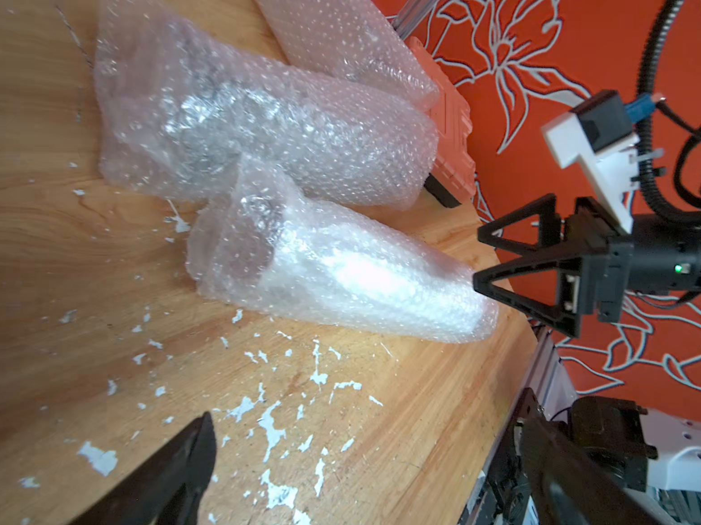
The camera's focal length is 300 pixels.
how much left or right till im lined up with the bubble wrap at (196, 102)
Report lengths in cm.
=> Left by 9.9 cm
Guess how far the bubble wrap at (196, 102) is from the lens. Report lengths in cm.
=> 17.1 cm
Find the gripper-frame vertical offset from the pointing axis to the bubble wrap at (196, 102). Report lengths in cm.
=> Up by 8.6 cm
